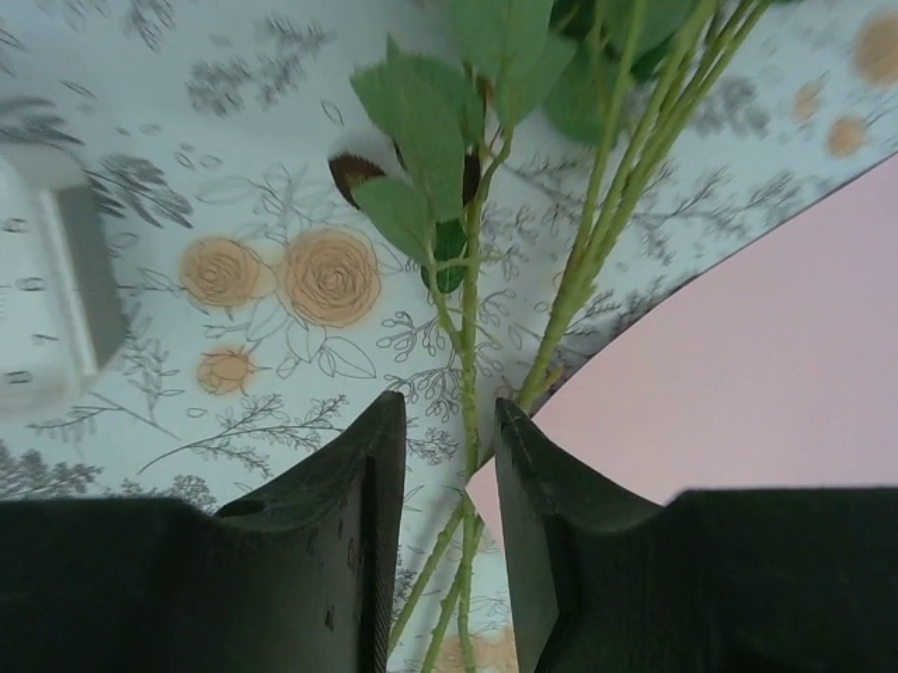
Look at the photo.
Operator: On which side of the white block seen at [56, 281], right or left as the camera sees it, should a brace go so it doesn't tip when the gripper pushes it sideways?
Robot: left
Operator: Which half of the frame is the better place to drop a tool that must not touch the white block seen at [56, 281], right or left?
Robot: right
